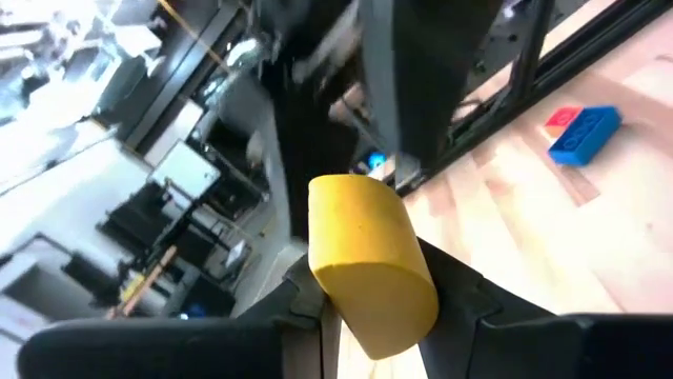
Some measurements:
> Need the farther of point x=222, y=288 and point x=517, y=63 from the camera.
point x=222, y=288
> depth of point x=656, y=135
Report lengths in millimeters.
300 millimeters
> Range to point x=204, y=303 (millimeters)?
3343 millimeters
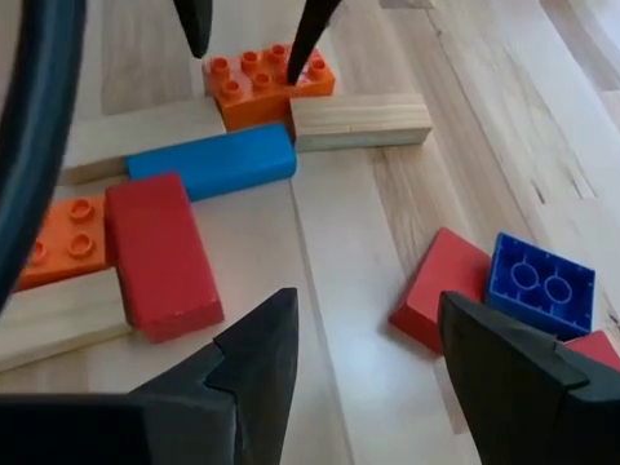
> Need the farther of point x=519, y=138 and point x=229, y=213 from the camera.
point x=519, y=138
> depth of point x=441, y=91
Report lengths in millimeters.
257 millimeters
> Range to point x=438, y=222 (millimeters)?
214 millimeters
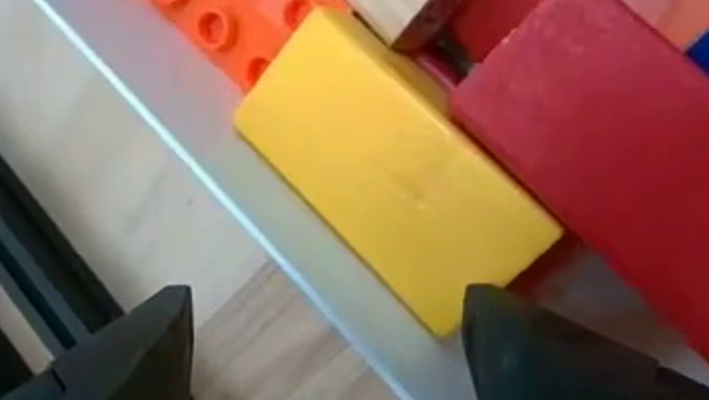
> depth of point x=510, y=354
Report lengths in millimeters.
93 millimeters
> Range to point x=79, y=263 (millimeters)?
229 millimeters
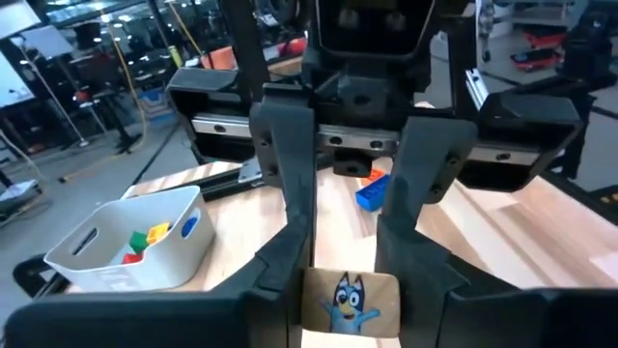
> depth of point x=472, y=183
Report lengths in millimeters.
173 millimeters
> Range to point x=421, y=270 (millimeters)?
67 millimeters
